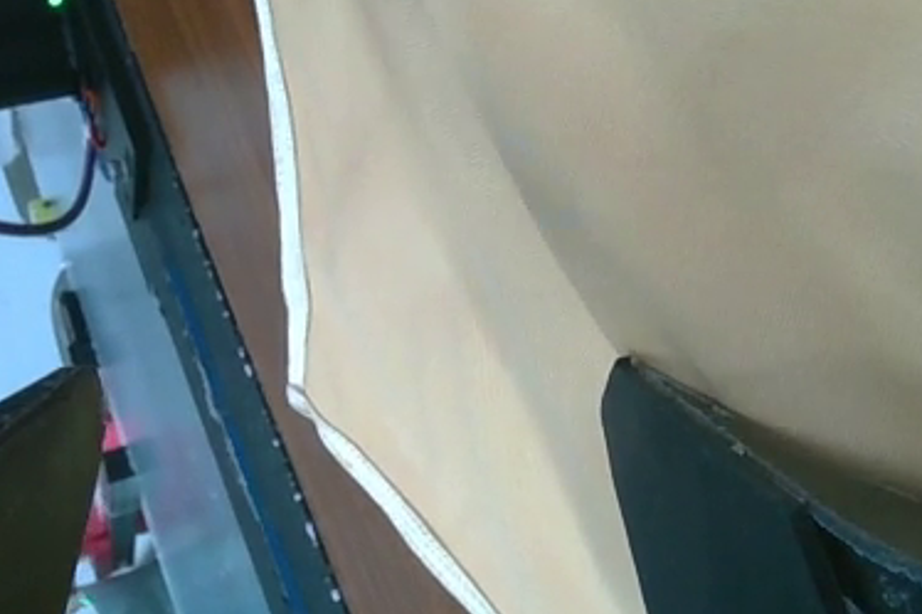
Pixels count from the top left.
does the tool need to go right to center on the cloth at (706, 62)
Yes.
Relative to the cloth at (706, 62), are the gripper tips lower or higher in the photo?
The gripper tips are lower in the photo.
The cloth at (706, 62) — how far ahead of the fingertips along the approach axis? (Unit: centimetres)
1.1 centimeters more.
